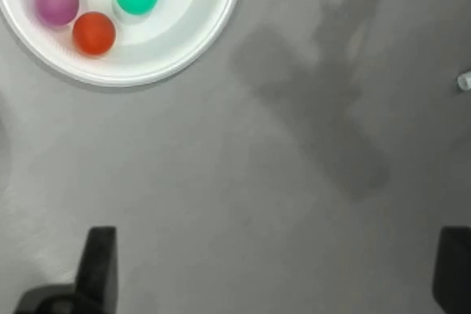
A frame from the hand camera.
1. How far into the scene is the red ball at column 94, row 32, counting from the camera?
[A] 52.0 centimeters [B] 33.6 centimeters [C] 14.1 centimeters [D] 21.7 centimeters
[A] 52.0 centimeters
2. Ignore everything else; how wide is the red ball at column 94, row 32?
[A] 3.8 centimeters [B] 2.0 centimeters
[A] 3.8 centimeters
